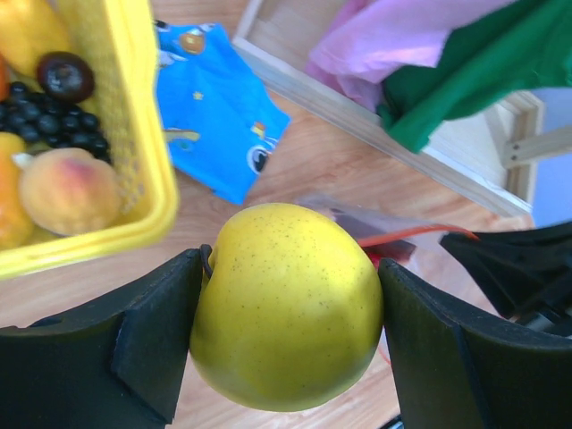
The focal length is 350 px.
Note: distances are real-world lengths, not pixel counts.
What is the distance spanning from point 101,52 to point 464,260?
1.195 ft

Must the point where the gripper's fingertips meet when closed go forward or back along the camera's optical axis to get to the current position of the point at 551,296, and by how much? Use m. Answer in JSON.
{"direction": "forward", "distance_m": 0.069}

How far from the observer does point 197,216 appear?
438 mm

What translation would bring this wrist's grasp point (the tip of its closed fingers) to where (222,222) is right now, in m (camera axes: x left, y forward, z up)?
(0.087, 0.301, 0.013)

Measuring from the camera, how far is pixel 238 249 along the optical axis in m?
0.12

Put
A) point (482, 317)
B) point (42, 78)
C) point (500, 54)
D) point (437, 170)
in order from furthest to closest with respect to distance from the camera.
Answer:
1. point (437, 170)
2. point (42, 78)
3. point (500, 54)
4. point (482, 317)

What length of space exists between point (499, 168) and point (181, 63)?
0.59 meters

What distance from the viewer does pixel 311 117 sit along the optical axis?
522 millimetres

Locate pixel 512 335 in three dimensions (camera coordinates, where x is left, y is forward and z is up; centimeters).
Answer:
(-4.3, 6.8, -2.3)

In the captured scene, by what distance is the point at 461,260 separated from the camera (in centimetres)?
29.1

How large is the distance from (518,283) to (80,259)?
0.938ft

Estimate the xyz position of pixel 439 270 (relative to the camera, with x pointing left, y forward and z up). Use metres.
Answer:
(-0.245, 0.576, -0.087)

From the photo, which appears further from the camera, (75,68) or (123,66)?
(75,68)

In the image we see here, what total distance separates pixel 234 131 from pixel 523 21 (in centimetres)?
31.6

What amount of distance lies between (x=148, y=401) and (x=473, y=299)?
2.036ft

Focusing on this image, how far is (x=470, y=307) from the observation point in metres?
0.09

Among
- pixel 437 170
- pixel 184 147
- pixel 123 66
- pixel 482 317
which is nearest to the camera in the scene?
pixel 482 317

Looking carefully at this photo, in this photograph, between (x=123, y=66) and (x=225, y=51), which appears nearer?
(x=123, y=66)

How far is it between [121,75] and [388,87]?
409 millimetres

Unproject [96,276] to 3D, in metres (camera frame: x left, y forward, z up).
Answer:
(0.217, 0.386, -0.066)

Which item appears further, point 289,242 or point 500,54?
point 500,54

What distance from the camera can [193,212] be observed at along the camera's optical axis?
1.433ft

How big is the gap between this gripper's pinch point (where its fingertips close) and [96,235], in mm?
105

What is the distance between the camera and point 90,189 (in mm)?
296

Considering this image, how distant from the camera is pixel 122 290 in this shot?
0.318 ft

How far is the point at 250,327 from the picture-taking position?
10.9cm

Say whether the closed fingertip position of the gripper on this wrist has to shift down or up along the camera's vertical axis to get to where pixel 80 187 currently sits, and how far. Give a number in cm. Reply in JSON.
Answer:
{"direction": "up", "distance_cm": 4.4}
